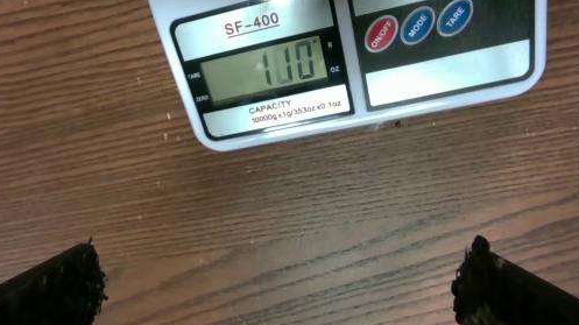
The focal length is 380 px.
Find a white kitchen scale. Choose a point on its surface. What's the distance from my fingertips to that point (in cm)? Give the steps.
Where the fingertips would meet: pixel (284, 267), depth ~ 9.5 cm
White kitchen scale: pixel (368, 26), depth ~ 15.1 cm
Ahead = object depth - fingertip depth = 15.1 - 9.5 = 5.6 cm
Right of the fingertips ~ 3.3 cm
Down from the fingertips ~ -7.7 cm
Distance = sqrt(ahead**2 + right**2 + down**2) = sqrt(5.6**2 + 3.3**2 + (-7.7)**2) = 10.1 cm
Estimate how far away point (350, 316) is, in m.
0.21
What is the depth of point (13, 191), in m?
0.21
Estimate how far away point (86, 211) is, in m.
0.21
